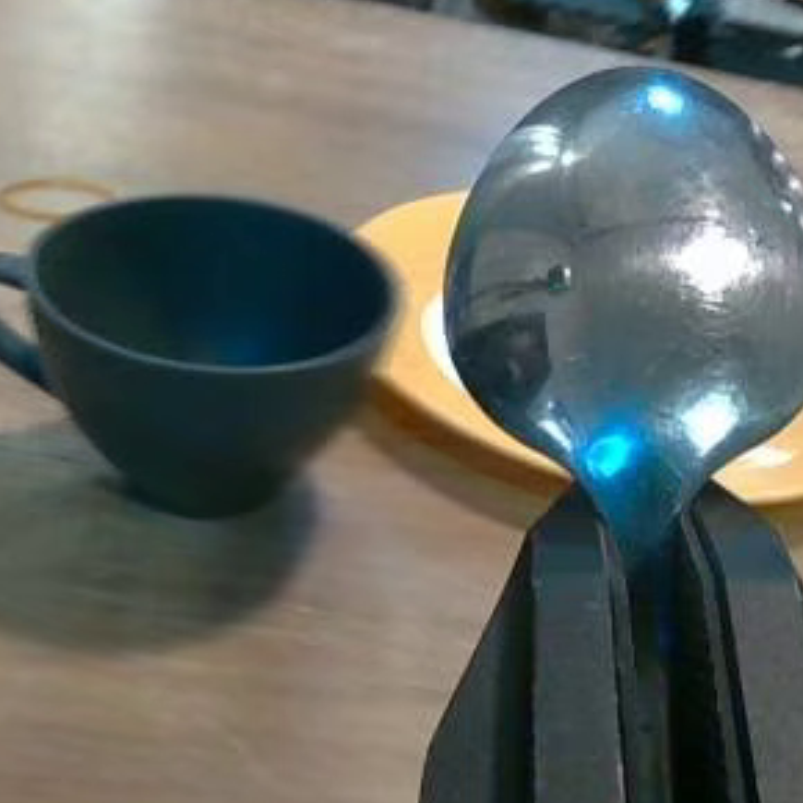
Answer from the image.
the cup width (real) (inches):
3.7
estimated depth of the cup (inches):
13.0
